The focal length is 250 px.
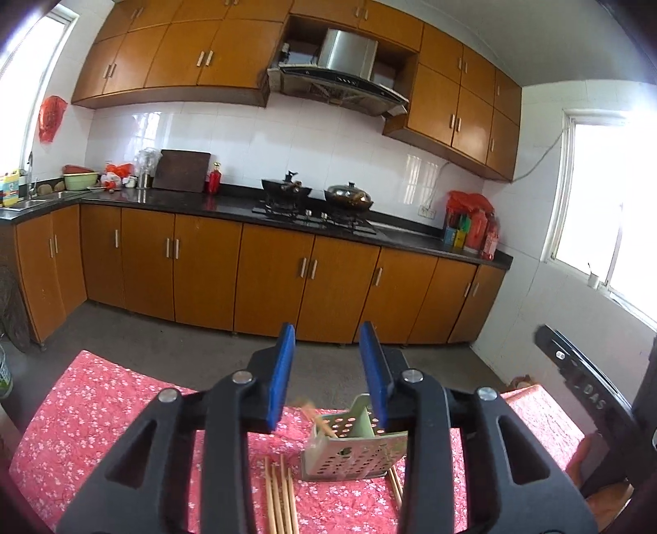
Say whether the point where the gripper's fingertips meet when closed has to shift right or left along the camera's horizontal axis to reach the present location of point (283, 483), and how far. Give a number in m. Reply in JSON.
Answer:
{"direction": "left", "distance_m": 0.060}

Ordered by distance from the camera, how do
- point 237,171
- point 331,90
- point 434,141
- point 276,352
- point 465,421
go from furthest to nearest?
point 237,171
point 434,141
point 331,90
point 276,352
point 465,421

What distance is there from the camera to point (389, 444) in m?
0.235

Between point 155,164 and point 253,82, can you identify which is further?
point 155,164

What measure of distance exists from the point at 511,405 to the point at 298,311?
4.014ft

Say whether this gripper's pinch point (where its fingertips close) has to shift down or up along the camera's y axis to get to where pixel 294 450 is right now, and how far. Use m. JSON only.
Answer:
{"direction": "down", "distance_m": 0.248}

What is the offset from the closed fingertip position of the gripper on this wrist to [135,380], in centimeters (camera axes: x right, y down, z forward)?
(-34.9, 16.8, 19.4)

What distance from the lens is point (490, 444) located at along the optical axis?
45mm

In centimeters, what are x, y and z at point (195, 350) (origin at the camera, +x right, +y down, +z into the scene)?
(-76.8, 47.8, 127.2)

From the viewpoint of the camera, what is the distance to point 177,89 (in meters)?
1.097

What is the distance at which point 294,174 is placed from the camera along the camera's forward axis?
142.1cm

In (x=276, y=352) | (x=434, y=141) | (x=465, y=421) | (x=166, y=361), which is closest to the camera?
(x=465, y=421)

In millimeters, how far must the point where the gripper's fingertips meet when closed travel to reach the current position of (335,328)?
1489

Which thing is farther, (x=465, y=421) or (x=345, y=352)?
(x=345, y=352)

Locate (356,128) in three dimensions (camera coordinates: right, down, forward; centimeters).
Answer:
(21.9, -106.1, 169.8)

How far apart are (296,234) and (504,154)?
1831 mm

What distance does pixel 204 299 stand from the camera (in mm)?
1347

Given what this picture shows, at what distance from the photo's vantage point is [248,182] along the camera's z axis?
1.695 metres

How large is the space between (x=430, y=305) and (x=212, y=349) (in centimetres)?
144.7

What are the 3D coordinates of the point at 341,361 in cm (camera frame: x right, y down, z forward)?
(9.0, 58.9, 152.9)

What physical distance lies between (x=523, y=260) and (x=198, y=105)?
2754mm

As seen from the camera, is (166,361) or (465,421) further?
(166,361)

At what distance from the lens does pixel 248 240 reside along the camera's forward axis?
4.188 feet

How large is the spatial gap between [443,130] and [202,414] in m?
1.897

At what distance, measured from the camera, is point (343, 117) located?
165.3 centimetres

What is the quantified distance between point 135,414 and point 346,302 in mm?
1319

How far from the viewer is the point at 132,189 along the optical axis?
4.458 feet
